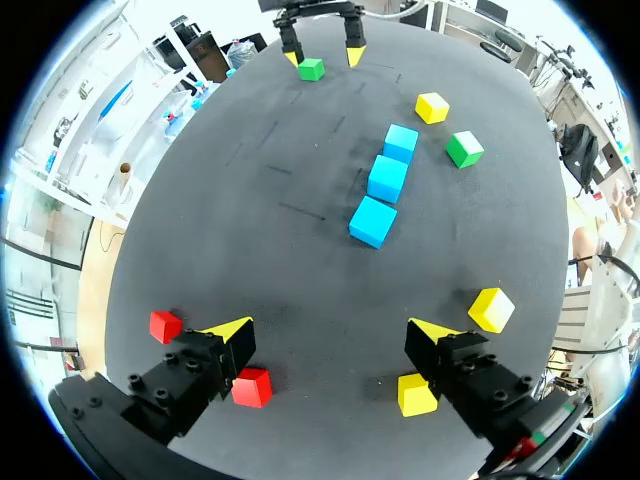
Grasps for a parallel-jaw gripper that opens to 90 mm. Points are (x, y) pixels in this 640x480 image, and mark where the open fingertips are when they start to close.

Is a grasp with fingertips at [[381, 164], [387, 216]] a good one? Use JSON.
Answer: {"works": false, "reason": "blocked"}

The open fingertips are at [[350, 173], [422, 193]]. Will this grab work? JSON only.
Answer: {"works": true}

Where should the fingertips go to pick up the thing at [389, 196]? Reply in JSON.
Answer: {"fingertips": [[360, 176], [410, 192]]}

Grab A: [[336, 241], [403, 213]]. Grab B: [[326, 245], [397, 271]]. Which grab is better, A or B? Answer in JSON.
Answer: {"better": "A", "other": "slips"}

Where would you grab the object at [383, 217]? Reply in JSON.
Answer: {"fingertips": [[345, 214], [397, 240]]}

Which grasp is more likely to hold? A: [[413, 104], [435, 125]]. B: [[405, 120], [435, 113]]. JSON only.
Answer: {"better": "A", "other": "finger_hits_object"}

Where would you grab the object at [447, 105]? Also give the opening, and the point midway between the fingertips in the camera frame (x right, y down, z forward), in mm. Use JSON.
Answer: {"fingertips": [[414, 97], [448, 131]], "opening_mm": 73, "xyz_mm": [132, -172, 213]}

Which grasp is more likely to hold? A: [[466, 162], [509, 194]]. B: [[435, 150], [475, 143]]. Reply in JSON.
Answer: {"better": "B", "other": "finger_hits_object"}

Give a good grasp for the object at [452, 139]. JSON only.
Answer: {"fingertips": [[447, 139], [475, 169]]}

